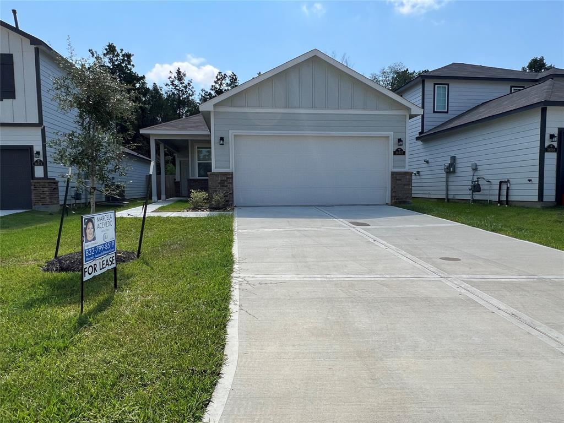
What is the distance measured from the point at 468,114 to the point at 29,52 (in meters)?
17.1

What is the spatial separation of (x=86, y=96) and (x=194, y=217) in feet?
15.6

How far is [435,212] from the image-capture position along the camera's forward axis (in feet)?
34.6

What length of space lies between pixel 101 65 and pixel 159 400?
15.9ft

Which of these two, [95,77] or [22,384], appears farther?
[95,77]

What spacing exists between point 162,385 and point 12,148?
529 inches

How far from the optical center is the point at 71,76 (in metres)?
5.08

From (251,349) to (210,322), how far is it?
1.78 ft

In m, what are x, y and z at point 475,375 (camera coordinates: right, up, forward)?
(1.33, -1.13, 2.53)

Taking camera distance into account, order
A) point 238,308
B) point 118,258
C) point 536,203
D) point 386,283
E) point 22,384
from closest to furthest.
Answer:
point 22,384 < point 238,308 < point 386,283 < point 118,258 < point 536,203

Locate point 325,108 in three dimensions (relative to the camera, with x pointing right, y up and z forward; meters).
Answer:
(1.43, 3.36, 11.98)

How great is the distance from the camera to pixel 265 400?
2279mm

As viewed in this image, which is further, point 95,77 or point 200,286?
point 95,77

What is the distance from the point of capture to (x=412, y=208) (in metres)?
11.6

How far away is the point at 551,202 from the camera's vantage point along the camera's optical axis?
1151cm

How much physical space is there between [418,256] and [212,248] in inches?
128

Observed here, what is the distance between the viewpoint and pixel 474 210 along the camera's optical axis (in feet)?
38.8

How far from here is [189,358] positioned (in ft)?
8.66

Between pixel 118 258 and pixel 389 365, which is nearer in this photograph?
pixel 389 365

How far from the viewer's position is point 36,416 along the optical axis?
2.07 meters

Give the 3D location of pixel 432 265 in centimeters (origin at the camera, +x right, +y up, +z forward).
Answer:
(210, -75, 514)

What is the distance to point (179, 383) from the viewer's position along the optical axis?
2361 millimetres

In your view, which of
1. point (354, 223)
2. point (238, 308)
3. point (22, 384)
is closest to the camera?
point (22, 384)
